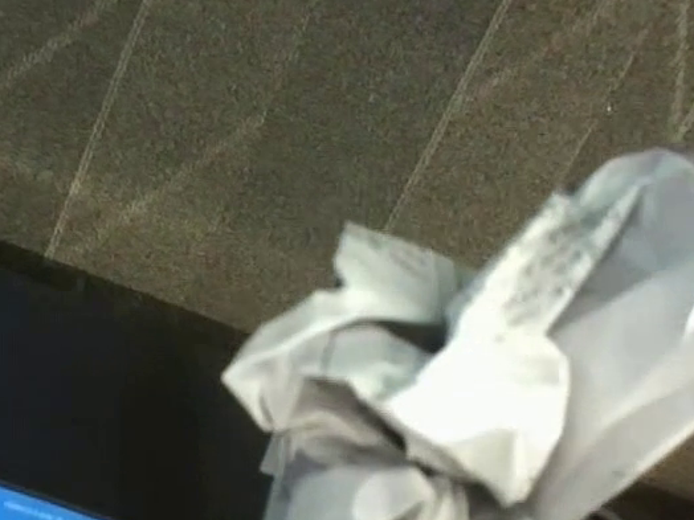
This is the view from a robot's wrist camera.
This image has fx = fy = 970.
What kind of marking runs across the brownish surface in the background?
Thin pale lines

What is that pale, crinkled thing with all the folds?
It looks like a crumpled piece of thin white material, such as paper, tissue or plastic.

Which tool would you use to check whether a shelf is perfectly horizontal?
A spirit level

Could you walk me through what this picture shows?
A crumpled, whitish, thin sheet-like material fills much of the lower right, close to the camera. Behind it is a brownish-grey textured surface crossed by pale lines. A dark area with a bit of bright blue takes up the lower left corner.

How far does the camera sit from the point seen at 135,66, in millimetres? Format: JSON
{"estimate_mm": 930}

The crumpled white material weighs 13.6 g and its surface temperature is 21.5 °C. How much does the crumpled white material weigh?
13.6 g

